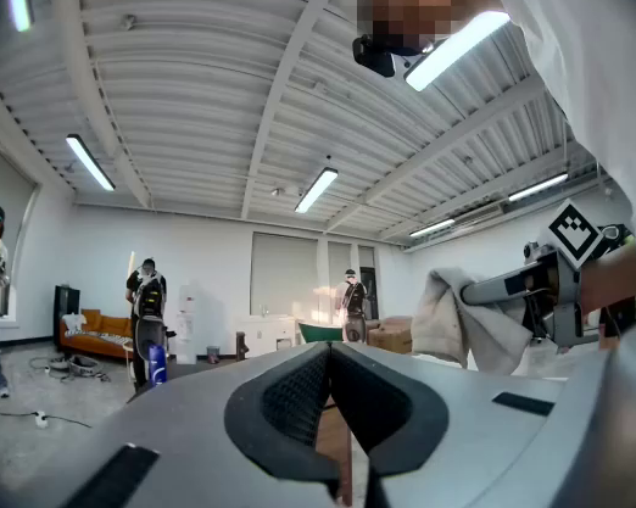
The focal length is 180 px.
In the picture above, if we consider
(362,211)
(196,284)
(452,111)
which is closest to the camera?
(452,111)

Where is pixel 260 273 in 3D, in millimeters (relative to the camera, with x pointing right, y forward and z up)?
(-1216, 3757, -408)

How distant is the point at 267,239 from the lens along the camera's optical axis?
3996 millimetres

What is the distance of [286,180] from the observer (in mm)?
2754

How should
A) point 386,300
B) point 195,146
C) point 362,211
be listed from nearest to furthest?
point 195,146, point 362,211, point 386,300

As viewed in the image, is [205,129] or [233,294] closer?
[205,129]

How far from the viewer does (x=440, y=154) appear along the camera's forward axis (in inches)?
73.06

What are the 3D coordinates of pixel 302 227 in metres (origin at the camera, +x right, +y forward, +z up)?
(-0.347, 4.114, 0.609)

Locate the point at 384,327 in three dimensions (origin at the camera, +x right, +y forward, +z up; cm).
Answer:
(129.9, 333.4, -145.1)

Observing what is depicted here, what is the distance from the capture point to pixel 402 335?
115.72 inches

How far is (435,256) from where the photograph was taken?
15.805 ft

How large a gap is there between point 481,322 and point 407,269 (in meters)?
6.111

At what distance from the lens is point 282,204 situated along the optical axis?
3.461 meters

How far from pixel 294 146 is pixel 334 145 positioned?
1.636 ft

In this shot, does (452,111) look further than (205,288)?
No

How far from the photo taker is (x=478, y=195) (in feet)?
8.864

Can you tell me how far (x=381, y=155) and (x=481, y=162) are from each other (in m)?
1.694

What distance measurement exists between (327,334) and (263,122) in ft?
10.621

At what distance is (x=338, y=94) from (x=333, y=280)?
378.4cm

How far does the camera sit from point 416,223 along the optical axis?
4106 millimetres

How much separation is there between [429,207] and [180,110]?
455.2cm

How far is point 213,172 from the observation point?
7.851 feet
